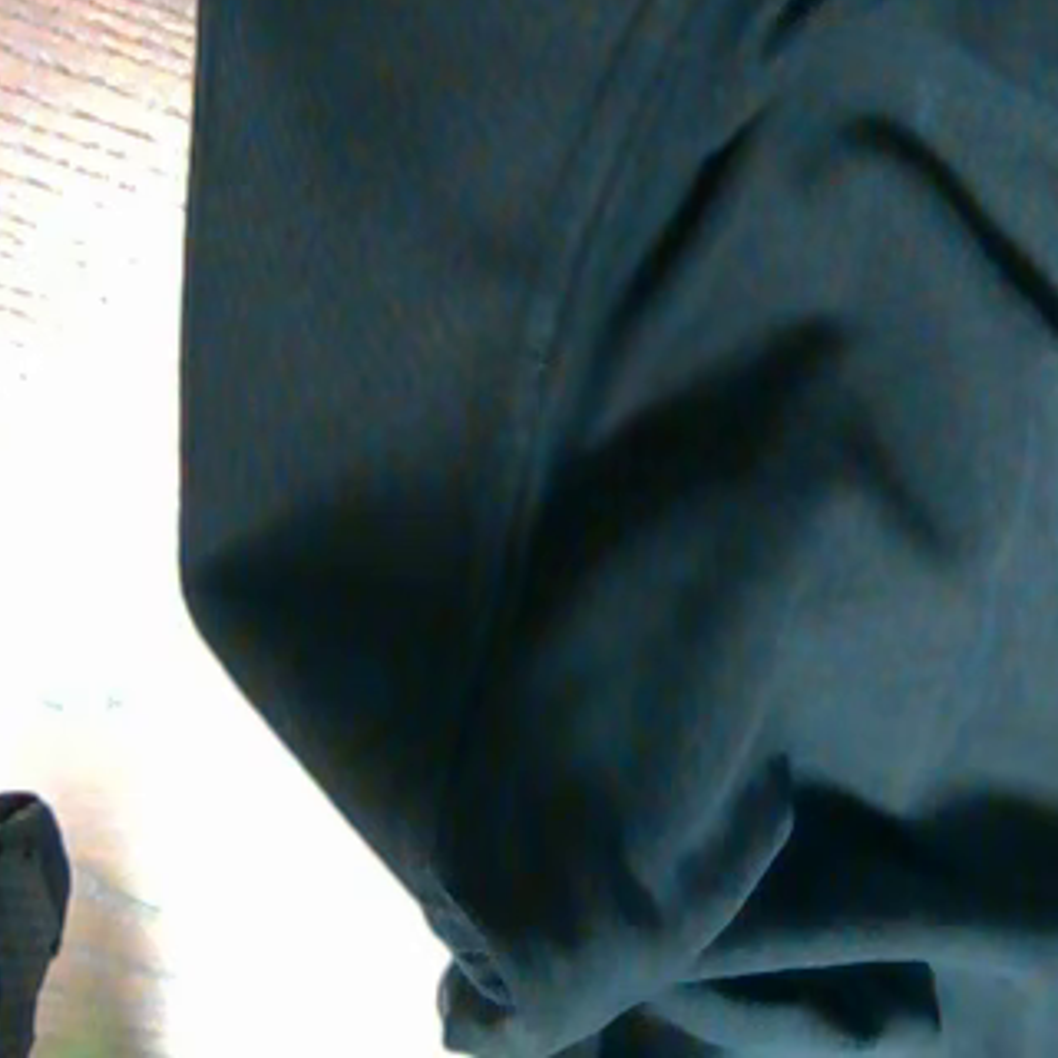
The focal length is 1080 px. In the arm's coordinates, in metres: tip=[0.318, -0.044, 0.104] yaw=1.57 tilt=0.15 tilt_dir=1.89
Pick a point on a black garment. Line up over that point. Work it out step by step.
Black garment: at (907, 285)
Where the gripper would land: (481, 411)
Error right in the picture ≈ 0.079 m
Error up in the picture ≈ 0.021 m
Picture right, in the arm's axes = (cos(yaw), sin(yaw)) = (cos(1.57), sin(1.57)) = (0.001, 1.000)
Picture up, in the arm's axes = (-sin(yaw), cos(yaw)) = (-1.000, 0.001)
Move = error right × picture right + error up × picture up = 0.079 × (0.001, 1.000) + 0.021 × (-1.000, 0.001) = (-0.021, 0.079) m
Goal = tip + move = (0.318, -0.044) + (-0.021, 0.079) = (0.297, 0.035) m
Length of the move = √((-0.021)² + 0.079²) = 0.082 m
Lined up already (within 0.02 m)? 0.082 ≥ 0.02, so no
